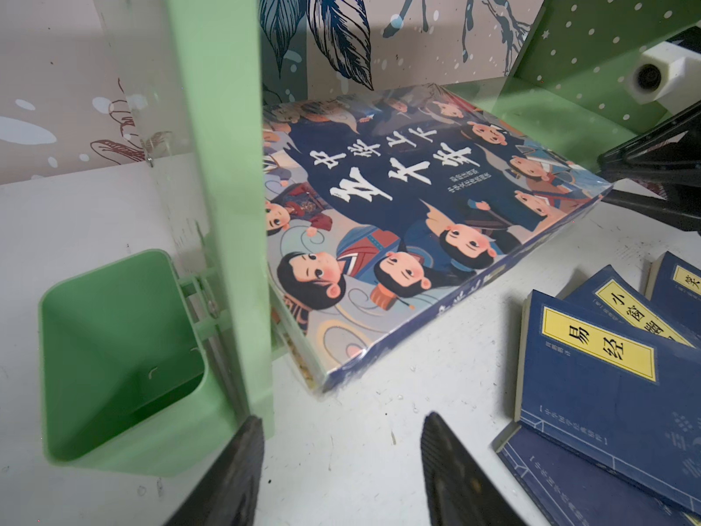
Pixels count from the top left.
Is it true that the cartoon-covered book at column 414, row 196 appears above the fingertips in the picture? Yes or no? Yes
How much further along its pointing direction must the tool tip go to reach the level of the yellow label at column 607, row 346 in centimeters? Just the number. 14.5
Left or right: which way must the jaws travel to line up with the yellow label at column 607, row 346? right
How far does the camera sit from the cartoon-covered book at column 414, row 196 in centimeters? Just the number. 16.2
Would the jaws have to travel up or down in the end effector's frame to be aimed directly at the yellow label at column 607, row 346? down
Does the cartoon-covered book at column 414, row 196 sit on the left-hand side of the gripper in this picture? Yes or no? No
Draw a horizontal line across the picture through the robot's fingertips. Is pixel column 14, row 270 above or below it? Above
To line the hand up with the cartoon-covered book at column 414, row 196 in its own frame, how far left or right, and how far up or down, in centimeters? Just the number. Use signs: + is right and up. (4.2, 4.3)
